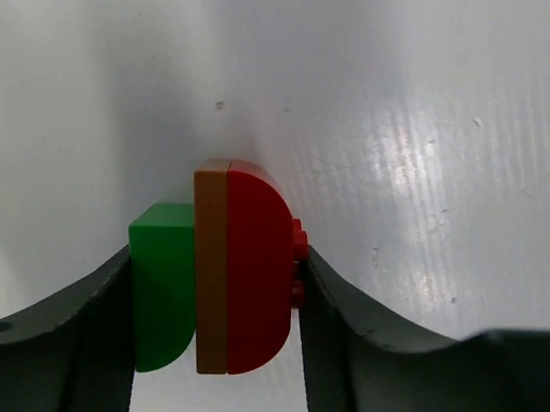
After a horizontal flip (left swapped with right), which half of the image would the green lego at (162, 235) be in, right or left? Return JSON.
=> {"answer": "right"}
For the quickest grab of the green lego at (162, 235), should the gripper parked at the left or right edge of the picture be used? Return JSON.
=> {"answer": "left"}
